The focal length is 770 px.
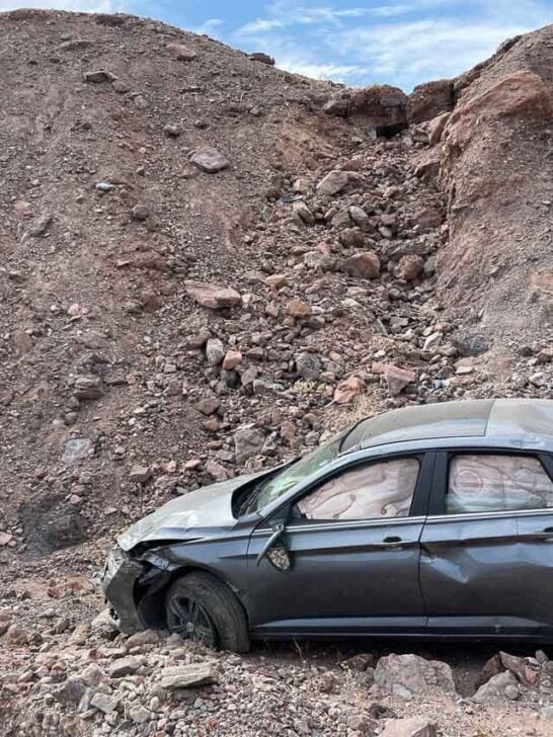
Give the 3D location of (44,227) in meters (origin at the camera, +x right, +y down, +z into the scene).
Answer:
(-3.64, -2.21, 11.99)

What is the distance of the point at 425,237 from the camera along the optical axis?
38.5 feet

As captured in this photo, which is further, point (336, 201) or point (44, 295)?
point (336, 201)

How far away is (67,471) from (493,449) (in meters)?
5.41

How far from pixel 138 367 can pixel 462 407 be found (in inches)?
215

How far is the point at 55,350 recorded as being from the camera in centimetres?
994

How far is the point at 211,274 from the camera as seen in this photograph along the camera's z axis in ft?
37.3

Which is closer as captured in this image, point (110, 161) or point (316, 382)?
point (316, 382)

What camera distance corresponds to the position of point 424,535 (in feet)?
15.0

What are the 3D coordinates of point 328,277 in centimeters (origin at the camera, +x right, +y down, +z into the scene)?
(75, -130, 1101)

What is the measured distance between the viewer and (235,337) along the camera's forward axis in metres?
9.86

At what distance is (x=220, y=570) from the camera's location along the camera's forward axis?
4949mm

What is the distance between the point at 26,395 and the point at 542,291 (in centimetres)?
654

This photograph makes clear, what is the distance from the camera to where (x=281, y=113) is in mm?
15227

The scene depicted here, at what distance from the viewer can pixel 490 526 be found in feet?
14.7

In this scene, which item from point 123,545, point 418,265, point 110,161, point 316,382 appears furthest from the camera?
point 110,161

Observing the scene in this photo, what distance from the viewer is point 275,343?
979 cm

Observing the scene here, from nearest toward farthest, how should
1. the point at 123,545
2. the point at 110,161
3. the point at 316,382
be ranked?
the point at 123,545
the point at 316,382
the point at 110,161

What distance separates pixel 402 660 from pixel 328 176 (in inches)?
393

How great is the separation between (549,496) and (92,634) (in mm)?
3479

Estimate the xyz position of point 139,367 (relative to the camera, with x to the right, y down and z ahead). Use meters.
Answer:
(-1.75, -0.01, 9.79)

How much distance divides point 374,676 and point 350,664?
0.26 meters

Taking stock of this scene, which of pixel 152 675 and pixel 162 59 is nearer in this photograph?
pixel 152 675
